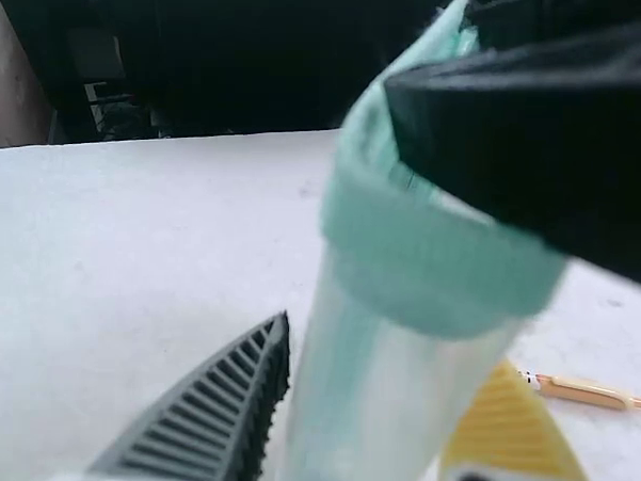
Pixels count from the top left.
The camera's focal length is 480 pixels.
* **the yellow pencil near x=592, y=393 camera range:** 26.1 cm
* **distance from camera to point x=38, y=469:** 23.8 cm
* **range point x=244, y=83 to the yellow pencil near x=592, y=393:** 44.5 cm
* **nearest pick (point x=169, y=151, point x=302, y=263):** point x=302, y=263
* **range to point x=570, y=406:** 26.4 cm
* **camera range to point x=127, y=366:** 28.4 cm
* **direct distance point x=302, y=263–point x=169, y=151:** 20.2 cm
